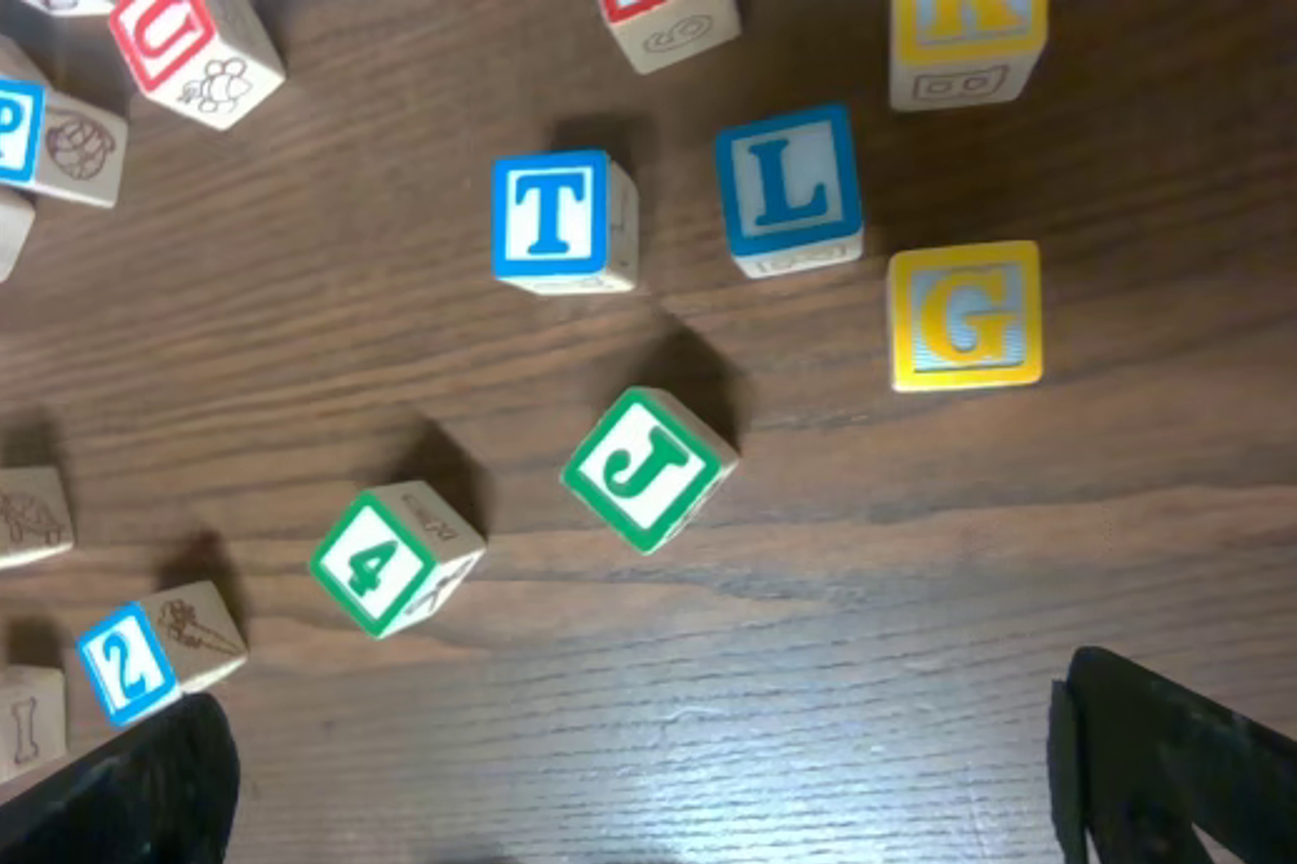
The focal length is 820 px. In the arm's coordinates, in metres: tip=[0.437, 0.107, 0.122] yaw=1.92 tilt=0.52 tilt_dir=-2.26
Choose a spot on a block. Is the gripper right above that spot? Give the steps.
Block: pixel (649, 464)
Where the gripper would land: (760, 585)
Offset right in the picture ≈ -0.022 m
Offset up in the picture ≈ 0.033 m
Picture right, in the arm's axes = (cos(yaw), sin(yaw)) = (cos(1.92), sin(1.92)) = (-0.342, 0.940)
Picture up, in the arm's axes = (-sin(yaw), cos(yaw)) = (-0.940, -0.342)
Move = offset right * picture right + offset up * picture up = -0.022 * (-0.342, 0.940) + 0.033 * (-0.940, -0.342) = (-0.023, -0.032) m
Goal = tip + move = (0.437, 0.107) + (-0.023, -0.032) = (0.414, 0.075) m
Distance to move = sqrt((-0.023)^2 + (-0.032)^2) = 0.039 m
Lined up (within 0.02 m)? 0.039 >= 0.02, so no
